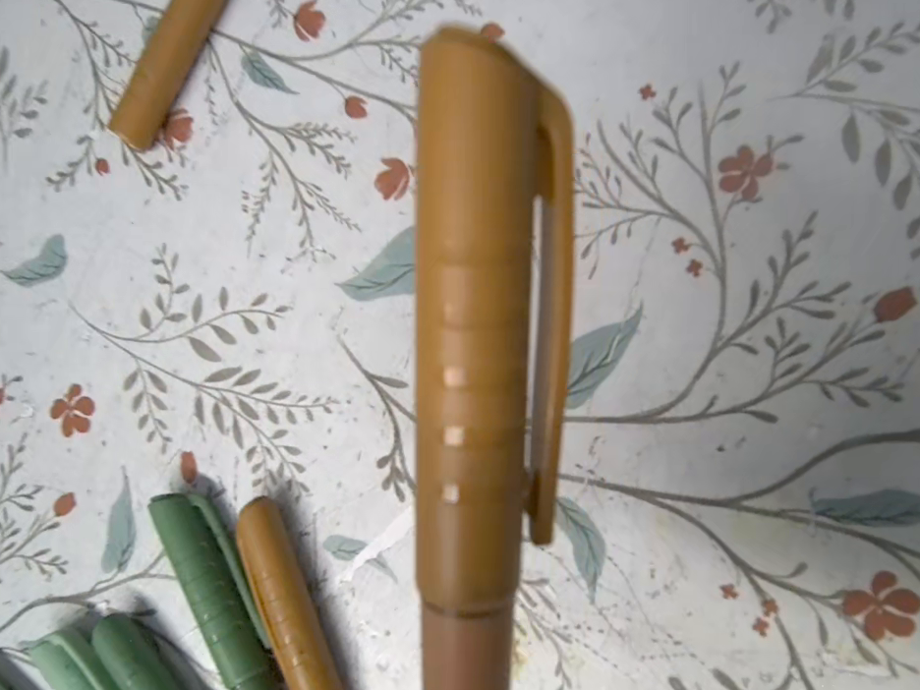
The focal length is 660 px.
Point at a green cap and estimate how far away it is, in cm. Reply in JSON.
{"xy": [186, 520], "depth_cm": 19.7}
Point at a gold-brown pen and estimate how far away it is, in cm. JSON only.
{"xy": [271, 569], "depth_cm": 18.8}
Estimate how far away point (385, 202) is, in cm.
19.5
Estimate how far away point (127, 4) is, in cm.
22.0
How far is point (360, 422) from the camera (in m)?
0.195
